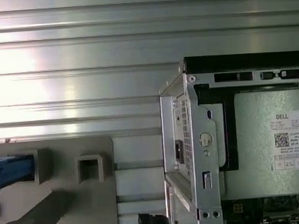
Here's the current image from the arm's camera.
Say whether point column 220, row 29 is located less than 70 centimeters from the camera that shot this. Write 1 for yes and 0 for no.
1
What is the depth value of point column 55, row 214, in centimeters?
31.7 centimeters
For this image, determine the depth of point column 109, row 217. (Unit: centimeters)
36.3 centimeters
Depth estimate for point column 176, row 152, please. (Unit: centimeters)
35.0 centimeters
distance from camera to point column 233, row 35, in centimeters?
39.2 centimeters
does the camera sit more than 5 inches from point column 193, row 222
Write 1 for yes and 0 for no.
1
